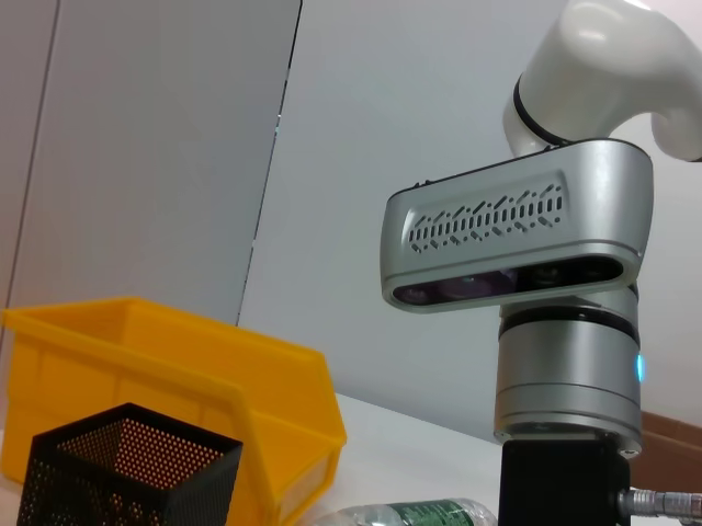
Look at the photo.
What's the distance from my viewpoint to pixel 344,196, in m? About 0.867m.
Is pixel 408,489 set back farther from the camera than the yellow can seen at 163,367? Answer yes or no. Yes.
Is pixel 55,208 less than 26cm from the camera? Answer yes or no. No.
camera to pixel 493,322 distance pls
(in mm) About 823mm.
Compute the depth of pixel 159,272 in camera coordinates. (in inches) About 27.6in.
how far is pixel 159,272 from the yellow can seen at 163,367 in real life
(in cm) About 31.2cm.
